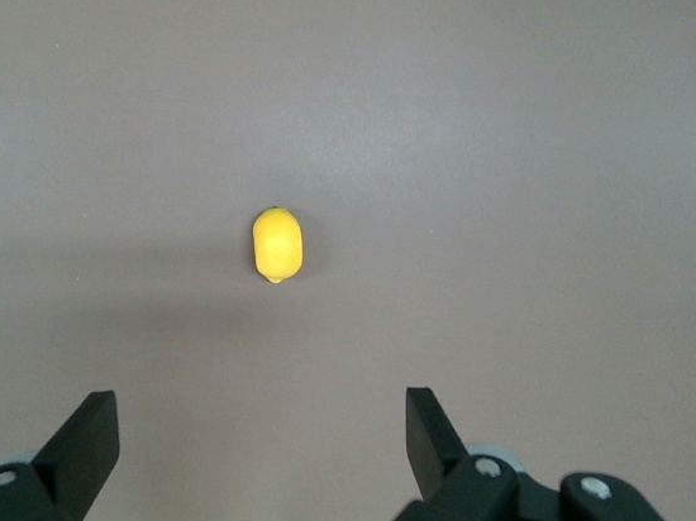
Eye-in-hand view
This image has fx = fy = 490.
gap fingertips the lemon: 16 in
